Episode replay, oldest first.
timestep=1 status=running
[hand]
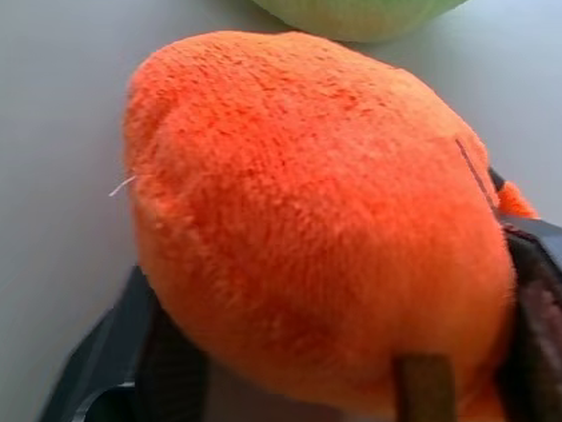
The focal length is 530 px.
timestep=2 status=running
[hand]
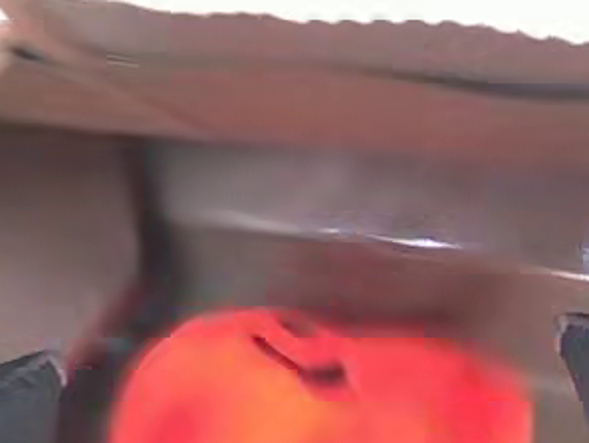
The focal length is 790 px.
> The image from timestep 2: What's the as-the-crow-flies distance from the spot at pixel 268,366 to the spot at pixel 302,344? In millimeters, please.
10 mm
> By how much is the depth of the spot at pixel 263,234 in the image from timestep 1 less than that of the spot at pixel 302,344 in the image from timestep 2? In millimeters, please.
107 mm
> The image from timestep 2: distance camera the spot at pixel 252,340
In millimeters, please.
168 mm
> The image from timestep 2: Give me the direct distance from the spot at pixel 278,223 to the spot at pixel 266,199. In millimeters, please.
7 mm
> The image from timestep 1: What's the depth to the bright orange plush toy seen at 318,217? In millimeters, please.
64 mm
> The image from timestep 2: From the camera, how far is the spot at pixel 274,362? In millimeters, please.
166 mm
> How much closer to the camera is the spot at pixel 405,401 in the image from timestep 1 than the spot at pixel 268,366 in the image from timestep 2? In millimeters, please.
102 mm
